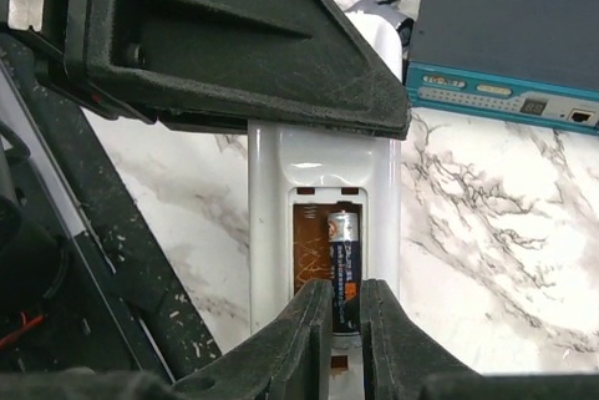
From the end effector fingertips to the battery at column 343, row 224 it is 2 cm.
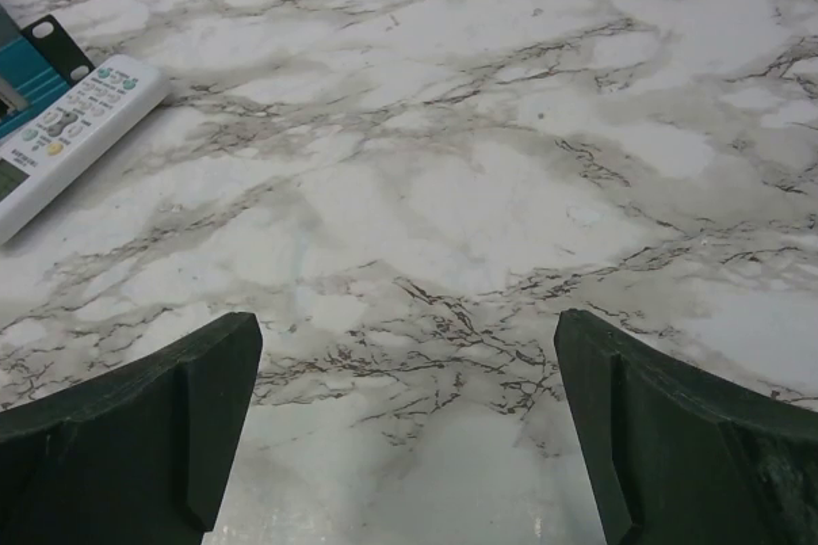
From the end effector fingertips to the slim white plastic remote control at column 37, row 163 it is 25 cm.
